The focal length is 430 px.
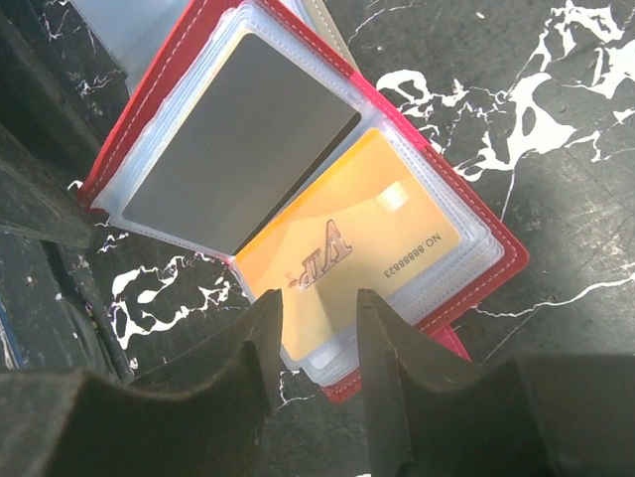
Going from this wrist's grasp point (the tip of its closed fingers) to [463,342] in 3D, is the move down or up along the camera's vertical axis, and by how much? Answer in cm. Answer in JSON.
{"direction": "down", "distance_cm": 2.1}

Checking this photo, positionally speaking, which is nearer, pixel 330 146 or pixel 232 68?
pixel 232 68

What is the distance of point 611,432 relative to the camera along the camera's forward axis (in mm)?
30

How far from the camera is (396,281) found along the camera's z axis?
0.523 feet

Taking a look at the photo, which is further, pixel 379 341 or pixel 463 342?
pixel 463 342

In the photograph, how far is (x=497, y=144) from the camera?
0.519 ft

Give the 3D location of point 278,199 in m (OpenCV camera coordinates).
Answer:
(-0.016, -0.016, 0.178)

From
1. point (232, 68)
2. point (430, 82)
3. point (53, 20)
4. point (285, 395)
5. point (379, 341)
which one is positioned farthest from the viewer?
point (53, 20)

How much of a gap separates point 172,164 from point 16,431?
13.0cm

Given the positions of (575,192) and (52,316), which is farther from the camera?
(52,316)

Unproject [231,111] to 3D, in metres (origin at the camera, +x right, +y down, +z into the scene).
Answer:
(-0.028, -0.042, 0.142)

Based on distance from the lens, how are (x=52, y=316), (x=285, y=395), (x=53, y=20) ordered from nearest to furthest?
(x=285, y=395)
(x=53, y=20)
(x=52, y=316)

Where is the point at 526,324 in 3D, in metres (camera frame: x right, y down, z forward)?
(0.079, 0.032, 0.159)

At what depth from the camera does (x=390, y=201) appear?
0.16 meters

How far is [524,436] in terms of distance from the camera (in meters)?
0.03

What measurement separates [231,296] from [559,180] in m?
0.15

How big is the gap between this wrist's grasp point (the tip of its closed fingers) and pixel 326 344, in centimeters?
3.4

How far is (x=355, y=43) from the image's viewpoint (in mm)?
178

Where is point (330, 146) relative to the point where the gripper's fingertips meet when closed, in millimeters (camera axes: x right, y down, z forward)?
(5, -56, 20)

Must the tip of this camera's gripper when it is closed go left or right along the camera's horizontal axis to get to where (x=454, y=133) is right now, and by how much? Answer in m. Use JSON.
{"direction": "right", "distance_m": 0.052}

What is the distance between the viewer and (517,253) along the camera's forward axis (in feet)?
0.50

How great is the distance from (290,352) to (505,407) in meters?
0.15

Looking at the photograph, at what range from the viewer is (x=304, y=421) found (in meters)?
0.20

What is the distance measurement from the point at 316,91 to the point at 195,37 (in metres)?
0.04

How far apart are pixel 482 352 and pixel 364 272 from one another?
0.06m

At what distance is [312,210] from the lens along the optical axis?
6.84 inches

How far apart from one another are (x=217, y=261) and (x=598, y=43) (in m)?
0.18
